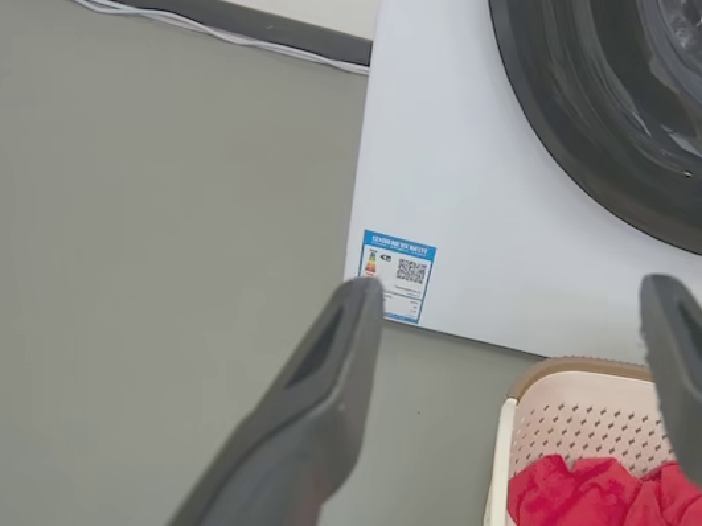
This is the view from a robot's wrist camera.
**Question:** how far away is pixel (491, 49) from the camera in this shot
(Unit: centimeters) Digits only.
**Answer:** 48.2

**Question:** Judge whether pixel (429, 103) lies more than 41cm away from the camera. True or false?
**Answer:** true

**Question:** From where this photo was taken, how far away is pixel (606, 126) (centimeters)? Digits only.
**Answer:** 46.9

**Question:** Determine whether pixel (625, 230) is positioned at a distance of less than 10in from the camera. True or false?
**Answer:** false

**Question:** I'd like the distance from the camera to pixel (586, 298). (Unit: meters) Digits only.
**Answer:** 0.619

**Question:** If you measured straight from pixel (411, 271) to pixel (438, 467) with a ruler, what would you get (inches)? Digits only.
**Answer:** 7.6

